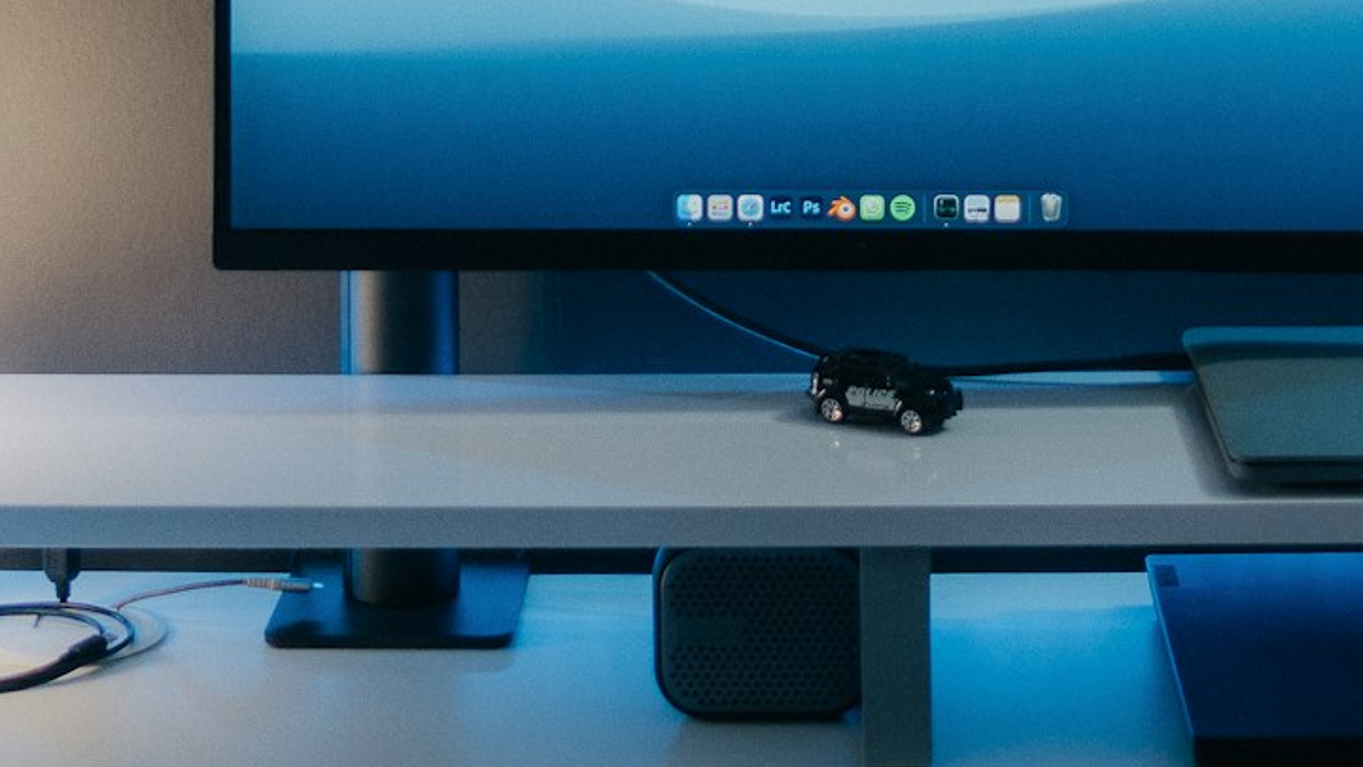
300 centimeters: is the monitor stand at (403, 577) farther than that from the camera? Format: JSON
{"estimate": false}

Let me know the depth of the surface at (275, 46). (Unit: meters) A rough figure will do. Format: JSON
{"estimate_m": 1.43}

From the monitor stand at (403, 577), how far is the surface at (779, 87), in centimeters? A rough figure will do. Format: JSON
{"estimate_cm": 31}

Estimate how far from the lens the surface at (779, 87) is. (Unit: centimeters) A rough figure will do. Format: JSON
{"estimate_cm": 143}

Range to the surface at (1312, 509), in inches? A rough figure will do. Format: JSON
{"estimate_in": 52}

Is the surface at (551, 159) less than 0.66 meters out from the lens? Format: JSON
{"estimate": false}

